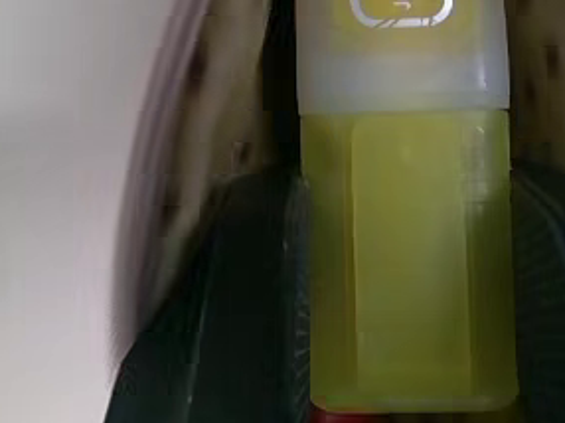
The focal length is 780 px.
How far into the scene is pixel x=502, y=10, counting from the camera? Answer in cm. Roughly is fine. about 9 centimeters
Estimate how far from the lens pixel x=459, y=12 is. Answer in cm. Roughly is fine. about 9 centimeters
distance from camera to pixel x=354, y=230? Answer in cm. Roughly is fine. about 9 centimeters
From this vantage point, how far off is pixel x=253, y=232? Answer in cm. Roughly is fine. about 8 centimeters
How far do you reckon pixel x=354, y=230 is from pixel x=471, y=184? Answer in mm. about 14 millimeters
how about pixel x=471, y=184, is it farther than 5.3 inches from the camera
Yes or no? no
